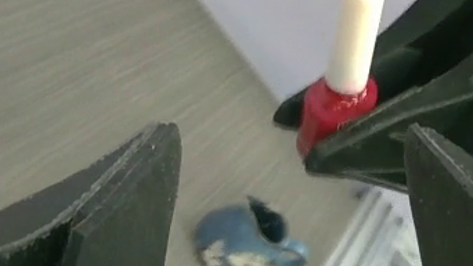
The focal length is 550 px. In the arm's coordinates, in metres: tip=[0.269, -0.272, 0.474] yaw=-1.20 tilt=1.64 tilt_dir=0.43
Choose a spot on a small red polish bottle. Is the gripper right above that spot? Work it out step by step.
Small red polish bottle: pixel (340, 96)
Spot straight below the gripper: below the image
Offset right in the image ≈ 0.035 m
Offset up in the image ≈ 0.042 m
Image right, in the arm's axes = (cos(yaw), sin(yaw)) = (cos(-1.20), sin(-1.20)) = (0.362, -0.932)
Image up, in the arm's axes = (-sin(yaw), cos(yaw)) = (0.932, 0.362)
Move = offset right × image right + offset up × image up = 0.035 × (0.362, -0.932) + 0.042 × (0.932, 0.362) = (0.052, -0.017) m
New position = tip + move = (0.269, -0.272) + (0.052, -0.017) = (0.321, -0.289) m
Distance to move = √(0.052² + (-0.017)²) = 0.055 m
Lined up (within 0.02 m)? 0.055 ≥ 0.02, so no
